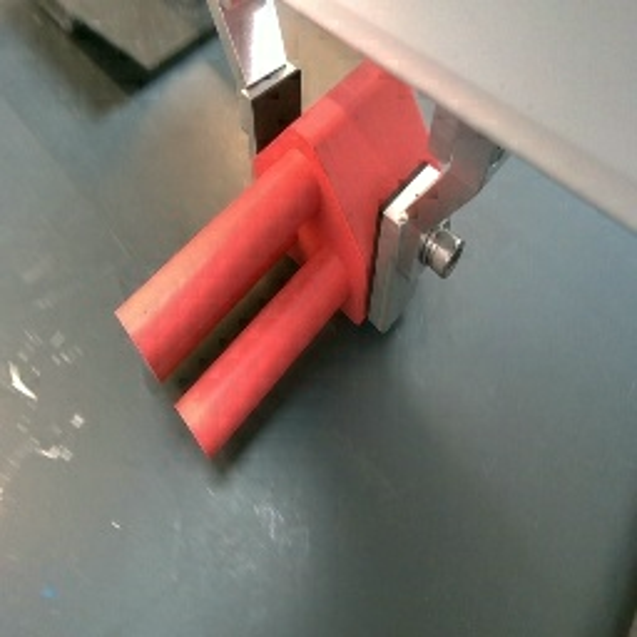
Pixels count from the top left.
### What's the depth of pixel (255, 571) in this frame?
11 cm

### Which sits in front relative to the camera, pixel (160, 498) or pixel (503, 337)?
pixel (160, 498)

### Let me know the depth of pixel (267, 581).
11 cm

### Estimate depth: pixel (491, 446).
13 cm

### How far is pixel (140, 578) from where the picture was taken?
11 cm

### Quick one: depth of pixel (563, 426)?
13 cm

